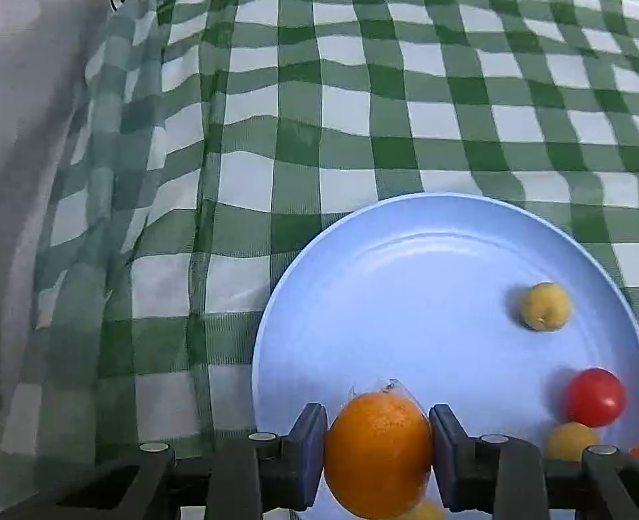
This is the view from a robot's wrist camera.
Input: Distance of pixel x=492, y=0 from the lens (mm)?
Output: 373
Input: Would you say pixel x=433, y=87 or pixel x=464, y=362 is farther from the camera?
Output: pixel x=433, y=87
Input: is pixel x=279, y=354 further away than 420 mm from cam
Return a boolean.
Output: false
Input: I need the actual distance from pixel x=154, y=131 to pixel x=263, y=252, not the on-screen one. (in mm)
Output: 113
